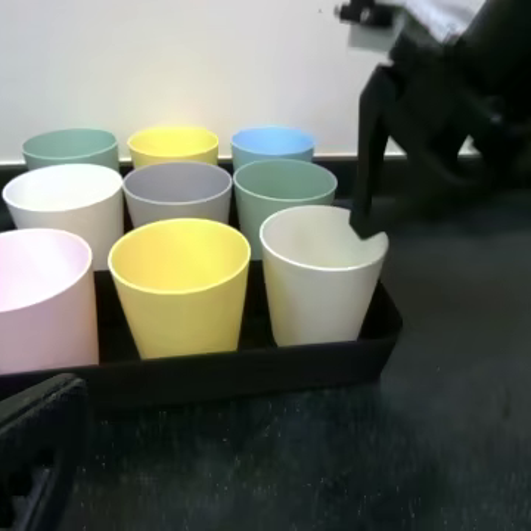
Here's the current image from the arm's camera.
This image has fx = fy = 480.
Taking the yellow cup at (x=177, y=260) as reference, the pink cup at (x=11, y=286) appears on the left side in the photo.
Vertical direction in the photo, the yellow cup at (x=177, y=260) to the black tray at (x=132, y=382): down.
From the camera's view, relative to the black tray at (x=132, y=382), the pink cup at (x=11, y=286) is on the left.
